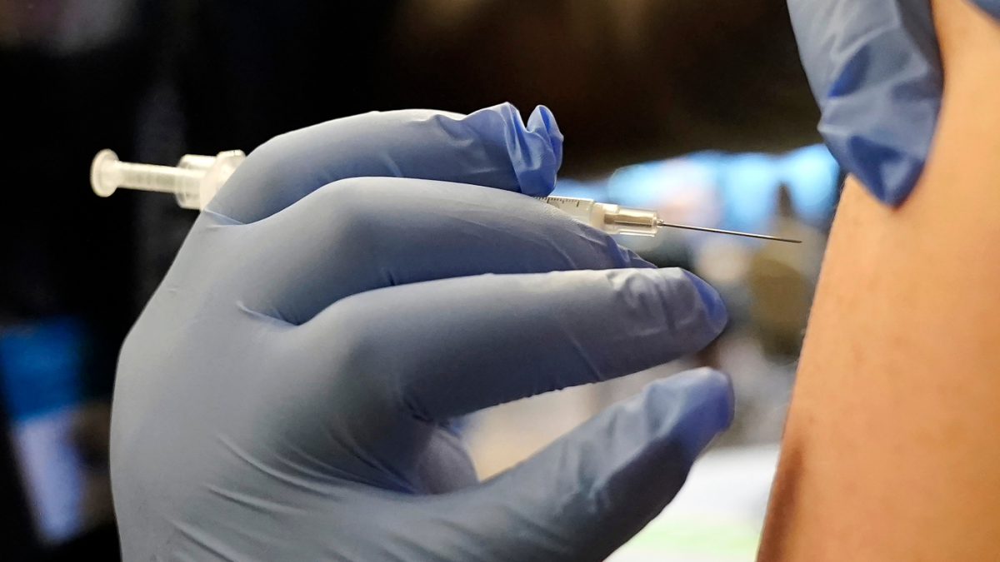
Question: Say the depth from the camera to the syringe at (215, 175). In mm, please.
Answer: 141 millimeters

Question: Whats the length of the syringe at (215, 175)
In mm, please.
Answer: 137 millimeters

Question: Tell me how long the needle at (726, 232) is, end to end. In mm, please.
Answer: 23 millimeters

